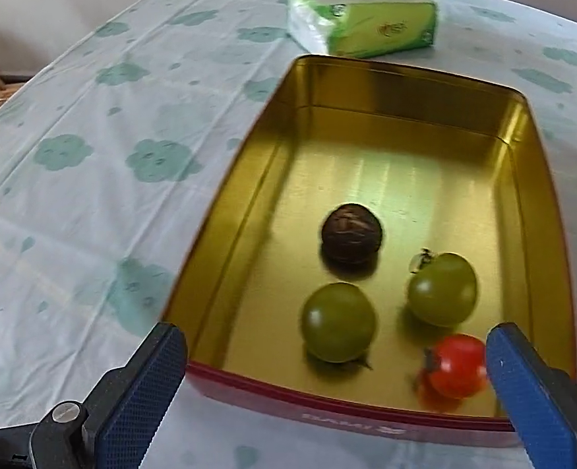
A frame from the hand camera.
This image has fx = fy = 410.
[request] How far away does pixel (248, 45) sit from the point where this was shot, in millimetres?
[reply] 398 millimetres
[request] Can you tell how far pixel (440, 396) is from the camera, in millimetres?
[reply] 177 millimetres
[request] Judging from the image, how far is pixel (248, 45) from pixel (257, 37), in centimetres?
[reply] 2 centimetres
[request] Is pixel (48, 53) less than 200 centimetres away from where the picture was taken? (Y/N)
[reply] Y
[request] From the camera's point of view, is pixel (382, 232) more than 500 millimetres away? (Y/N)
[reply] N
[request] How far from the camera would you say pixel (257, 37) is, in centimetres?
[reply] 41 centimetres
